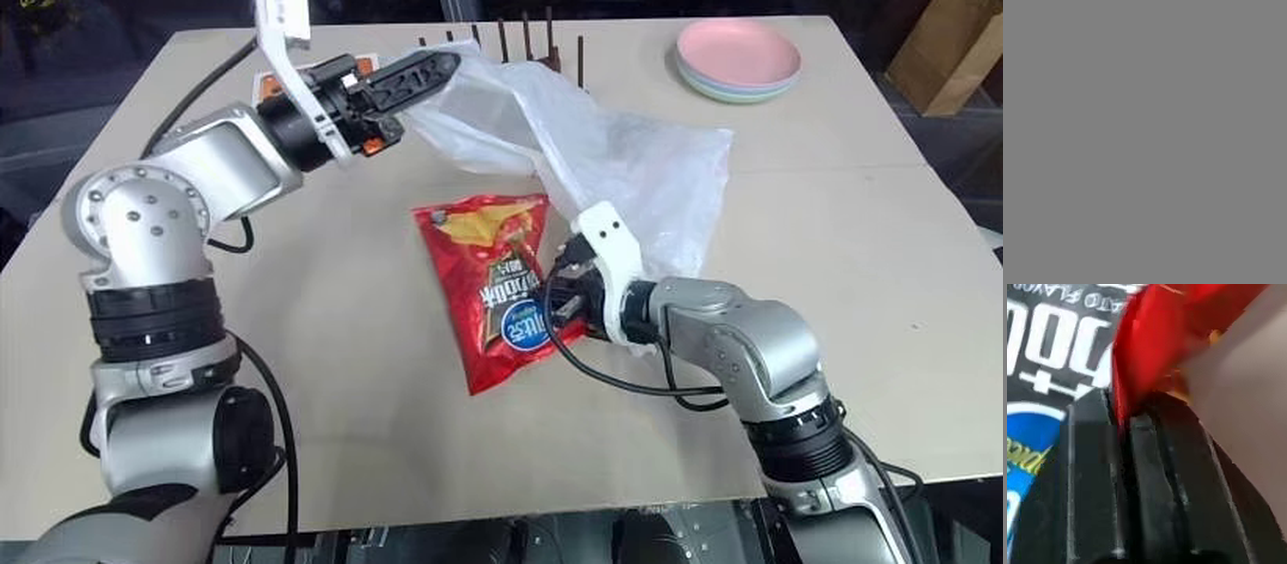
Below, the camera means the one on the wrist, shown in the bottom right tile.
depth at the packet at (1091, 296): 4.1 inches
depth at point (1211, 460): 2.8 inches
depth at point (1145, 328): 3.5 inches
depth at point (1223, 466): 2.8 inches
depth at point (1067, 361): 4.1 inches
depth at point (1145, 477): 2.7 inches
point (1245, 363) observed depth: 5.1 inches
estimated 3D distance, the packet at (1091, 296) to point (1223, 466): 2.1 inches
